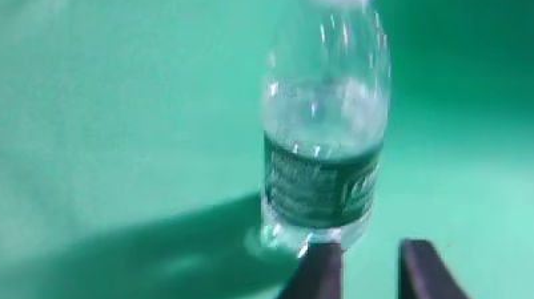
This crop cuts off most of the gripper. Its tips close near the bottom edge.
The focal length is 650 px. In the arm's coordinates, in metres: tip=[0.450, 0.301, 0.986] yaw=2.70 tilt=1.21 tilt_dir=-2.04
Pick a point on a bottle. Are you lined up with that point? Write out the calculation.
Bottle: pixel (325, 101)
Going straight down, the gripper lands: below the image
Error right in the image ≈ -0.013 m
Error up in the image ≈ 0.144 m
Image right, in the arm's axes = (cos(yaw), sin(yaw)) = (cos(2.70), sin(2.70)) = (-0.904, 0.427)
Image up, in the arm's axes = (-sin(yaw), cos(yaw)) = (-0.427, -0.904)
Move = error right * image right + error up * image up = -0.013 * (-0.904, 0.427) + 0.144 * (-0.427, -0.904) = (-0.050, -0.136) m
Goal = tip + move = (0.450, 0.301) + (-0.050, -0.136) = (0.400, 0.165) m
Length of the move = sqrt((-0.050)^2 + (-0.136)^2) = 0.145 m
Lined up (within 0.02 m)? 0.145 >= 0.02, so no
